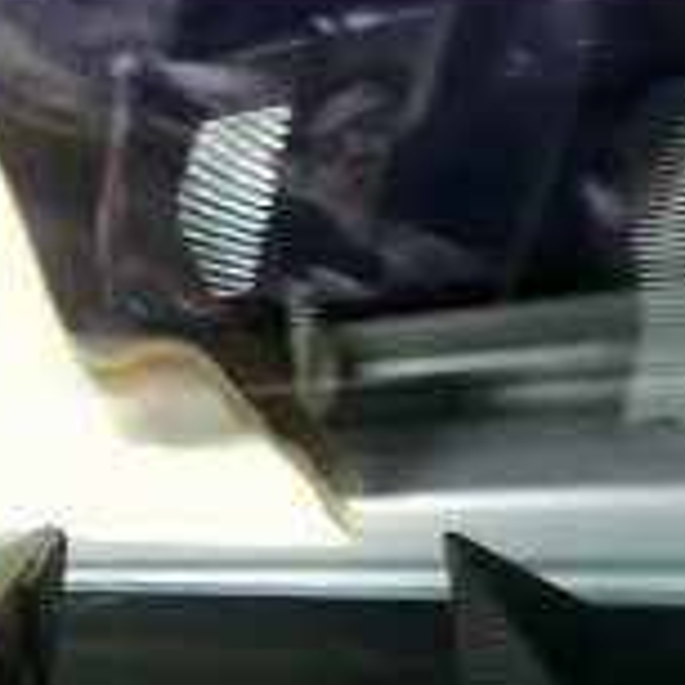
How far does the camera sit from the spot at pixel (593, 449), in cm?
Close to 17.5 cm.

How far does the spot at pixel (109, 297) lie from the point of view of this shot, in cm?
About 15.7 cm.

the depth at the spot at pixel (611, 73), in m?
0.116 m.

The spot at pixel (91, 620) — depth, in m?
Its depth is about 0.247 m.

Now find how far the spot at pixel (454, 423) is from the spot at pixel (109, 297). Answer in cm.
Looks like 6.1 cm.

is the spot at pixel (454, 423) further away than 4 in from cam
yes

